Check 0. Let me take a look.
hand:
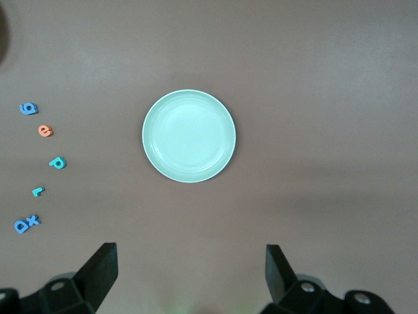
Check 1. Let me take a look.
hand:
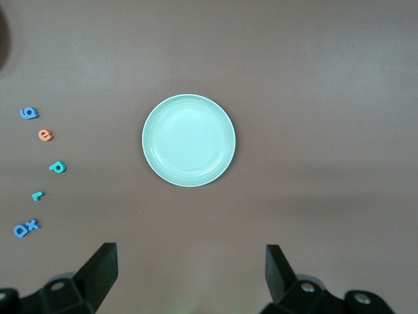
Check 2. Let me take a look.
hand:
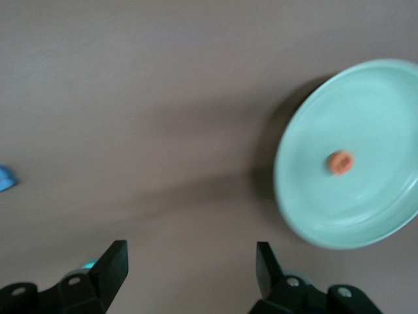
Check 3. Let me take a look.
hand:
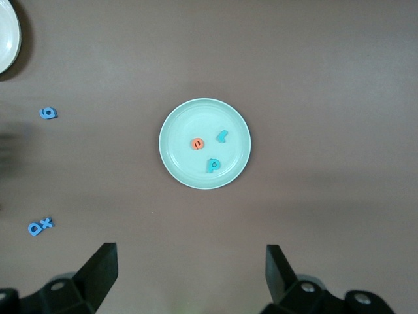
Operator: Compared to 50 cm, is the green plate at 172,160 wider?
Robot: no
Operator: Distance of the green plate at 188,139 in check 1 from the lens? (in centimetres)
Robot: 55.6
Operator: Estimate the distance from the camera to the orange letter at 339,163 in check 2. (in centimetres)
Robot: 27.0
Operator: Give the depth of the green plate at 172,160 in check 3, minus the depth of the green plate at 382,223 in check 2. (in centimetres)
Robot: 27.3
